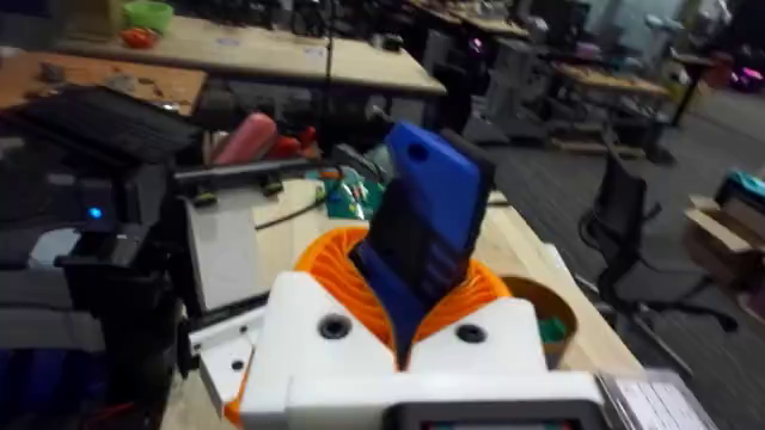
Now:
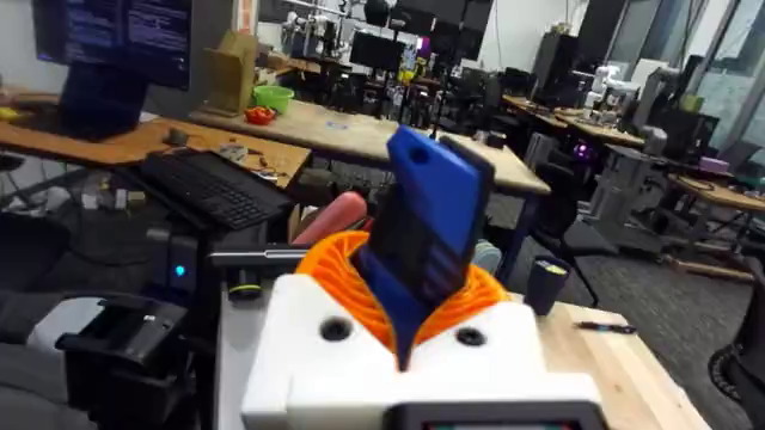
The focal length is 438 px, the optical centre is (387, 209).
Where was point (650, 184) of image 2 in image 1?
[538, 74]
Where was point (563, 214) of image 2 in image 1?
[460, 111]
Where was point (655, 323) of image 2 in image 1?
[544, 200]
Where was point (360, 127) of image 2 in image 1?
[253, 41]
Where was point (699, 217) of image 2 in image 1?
[578, 101]
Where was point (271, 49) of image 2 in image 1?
out of view
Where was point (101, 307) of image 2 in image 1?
[77, 234]
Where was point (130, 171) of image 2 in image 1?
[19, 117]
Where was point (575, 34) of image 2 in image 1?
out of view
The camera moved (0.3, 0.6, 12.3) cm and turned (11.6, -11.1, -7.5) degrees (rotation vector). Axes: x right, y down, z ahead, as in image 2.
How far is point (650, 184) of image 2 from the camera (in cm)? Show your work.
Match in image 1: (538, 74)
Lens distortion: small
Without the rotation = (538, 74) rotated by (-11.6, 11.1, 7.5) degrees = (645, 186)
Disparity in x = 645 - 650 = -5 px, too small to triangulate
Depth by eye ≈ 387.3 cm
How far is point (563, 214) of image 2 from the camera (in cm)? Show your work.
Match in image 1: (460, 111)
Lens distortion: small
Without the rotation = (460, 111) rotated by (-11.6, 11.1, 7.5) degrees = (556, 215)
Disparity in x = 556 - 563 = -7 px, too small to triangulate
Depth by eye ≈ 237.3 cm
